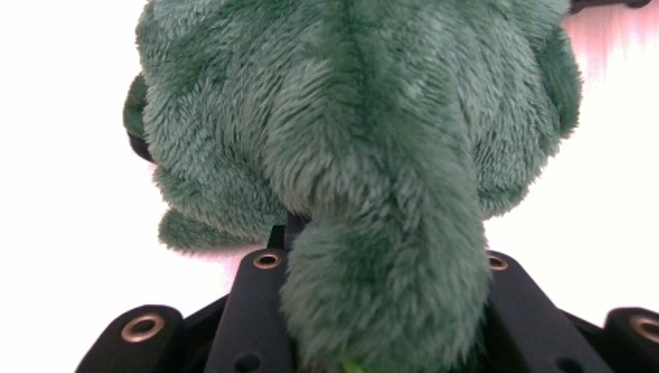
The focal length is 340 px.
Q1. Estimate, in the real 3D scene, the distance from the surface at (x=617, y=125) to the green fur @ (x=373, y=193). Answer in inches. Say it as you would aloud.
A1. Seven inches.

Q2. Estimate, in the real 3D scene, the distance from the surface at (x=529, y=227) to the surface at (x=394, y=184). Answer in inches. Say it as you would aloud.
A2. Five inches.

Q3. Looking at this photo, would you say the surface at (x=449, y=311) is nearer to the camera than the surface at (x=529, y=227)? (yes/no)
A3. Yes.

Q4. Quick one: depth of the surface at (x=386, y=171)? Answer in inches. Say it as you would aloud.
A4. Three inches.

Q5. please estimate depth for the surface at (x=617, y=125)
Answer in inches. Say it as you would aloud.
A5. Seven inches.

